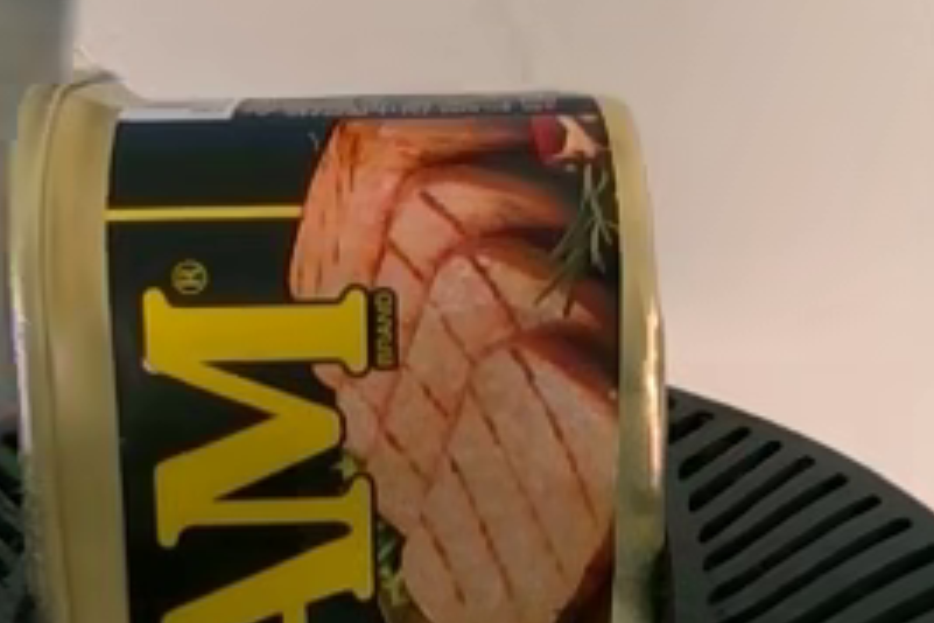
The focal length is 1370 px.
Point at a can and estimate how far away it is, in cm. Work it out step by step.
Location: (337, 341)
Endpoints: (44, 615), (651, 569)
Size in the image = sqrt((651 - 44)^2 + (615 - 569)^2) = 609 px
True size: about 4.6 cm
Depth = focal length * true size / size in the image = 1370 * 4.6 / 609 = 10.3 cm
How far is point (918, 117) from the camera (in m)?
0.39
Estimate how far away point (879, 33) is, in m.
0.39
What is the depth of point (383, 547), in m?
0.10
